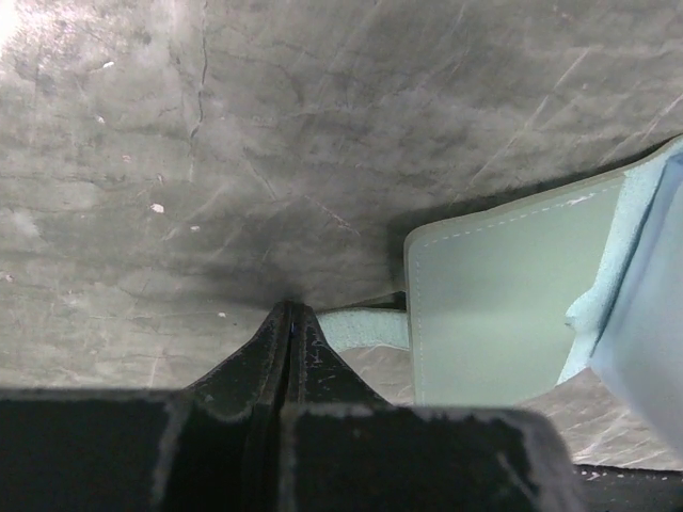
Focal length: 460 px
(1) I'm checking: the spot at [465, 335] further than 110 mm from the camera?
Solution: Yes.
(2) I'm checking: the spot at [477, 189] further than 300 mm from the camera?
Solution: No.
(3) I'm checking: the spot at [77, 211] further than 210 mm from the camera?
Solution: No.
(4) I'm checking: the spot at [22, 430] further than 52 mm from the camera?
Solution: No.
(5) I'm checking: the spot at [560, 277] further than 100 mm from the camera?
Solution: Yes.
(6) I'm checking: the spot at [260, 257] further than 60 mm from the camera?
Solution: Yes.
